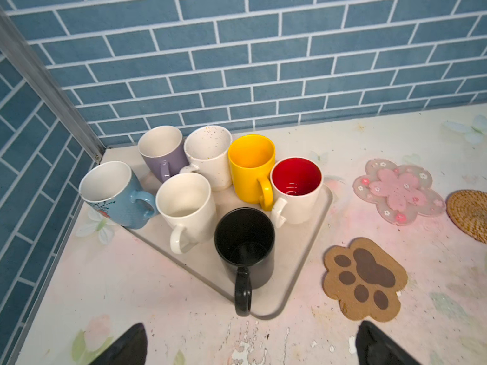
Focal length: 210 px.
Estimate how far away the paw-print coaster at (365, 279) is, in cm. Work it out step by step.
Physical span ≈ 12.1 cm
Edges: (325, 276), (406, 282)
Span in the image = √((406 − 325)² + (282 − 276)²) = 81 px
Depth = focal length × physical span ÷ span in the image = 210 × 12.1 ÷ 81 = 31.4 cm
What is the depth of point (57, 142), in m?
0.491
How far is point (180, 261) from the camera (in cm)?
37.3
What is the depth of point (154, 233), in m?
0.408
